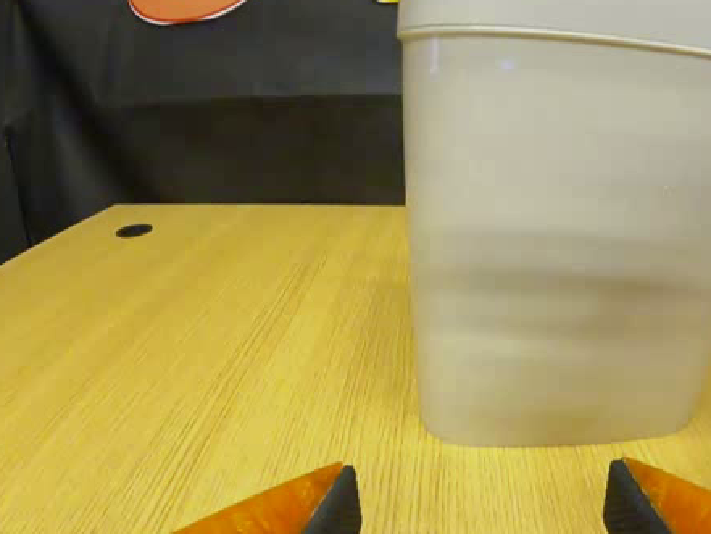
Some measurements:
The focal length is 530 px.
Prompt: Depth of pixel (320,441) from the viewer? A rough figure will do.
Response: 29 centimeters

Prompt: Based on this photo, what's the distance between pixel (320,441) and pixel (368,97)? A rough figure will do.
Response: 56 centimeters

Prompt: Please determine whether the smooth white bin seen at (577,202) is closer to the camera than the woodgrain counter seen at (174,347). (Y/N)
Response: Y

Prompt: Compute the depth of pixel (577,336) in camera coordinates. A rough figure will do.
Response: 23 centimeters

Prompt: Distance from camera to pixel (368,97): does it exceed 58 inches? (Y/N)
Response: N

